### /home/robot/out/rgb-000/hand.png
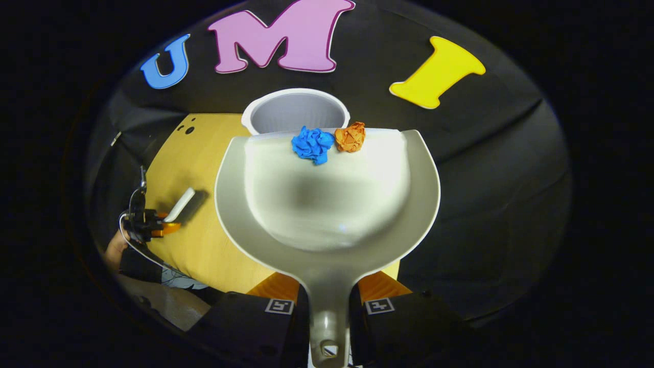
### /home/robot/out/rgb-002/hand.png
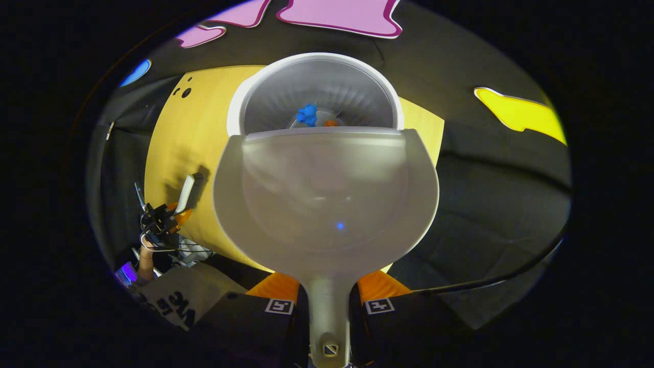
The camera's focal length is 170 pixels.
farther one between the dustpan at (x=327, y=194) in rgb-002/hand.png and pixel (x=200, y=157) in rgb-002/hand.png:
pixel (x=200, y=157) in rgb-002/hand.png
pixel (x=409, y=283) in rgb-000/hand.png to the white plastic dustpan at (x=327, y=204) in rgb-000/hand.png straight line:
88 cm
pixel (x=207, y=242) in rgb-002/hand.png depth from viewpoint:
45 cm
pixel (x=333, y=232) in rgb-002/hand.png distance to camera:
16 cm
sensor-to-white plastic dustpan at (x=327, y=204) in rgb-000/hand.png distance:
17 cm
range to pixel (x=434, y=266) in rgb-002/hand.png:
58 cm
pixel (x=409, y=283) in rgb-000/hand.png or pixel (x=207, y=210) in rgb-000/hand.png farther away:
pixel (x=409, y=283) in rgb-000/hand.png
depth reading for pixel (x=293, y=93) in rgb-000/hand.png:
36 cm
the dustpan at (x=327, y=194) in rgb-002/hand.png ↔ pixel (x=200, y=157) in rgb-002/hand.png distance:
48 cm
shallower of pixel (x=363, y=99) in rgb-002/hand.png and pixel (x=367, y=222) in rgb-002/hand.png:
pixel (x=367, y=222) in rgb-002/hand.png
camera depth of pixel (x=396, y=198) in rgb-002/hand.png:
16 cm
